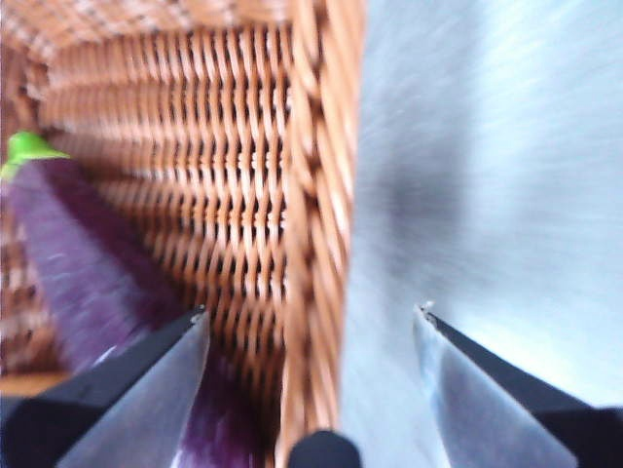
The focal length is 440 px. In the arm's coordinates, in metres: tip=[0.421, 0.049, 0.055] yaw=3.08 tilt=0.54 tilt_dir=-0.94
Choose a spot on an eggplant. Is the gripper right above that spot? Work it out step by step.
Eggplant: at (87, 264)
Where the gripper would land: (318, 317)
Gap right in the image ≈ -0.075 m
Gap up in the image ≈ 0.014 m
Image right, in the arm's axes = (cos(yaw), sin(yaw)) = (cos(3.08), sin(3.08)) = (-0.998, 0.062)
Image up, in the arm's axes = (-sin(yaw), cos(yaw)) = (-0.062, -0.998)
Move = gap right · image right + gap up · image up = -0.075 · (-0.998, 0.062) + 0.014 · (-0.062, -0.998) = (0.074, -0.019) m
Target = tip + move = (0.421, 0.049) + (0.074, -0.019) = (0.495, 0.030) m
Distance to move = √(0.074² + (-0.019)²) = 0.076 m
Lined up (within 0.02 m)? 0.076 ≥ 0.02, so no
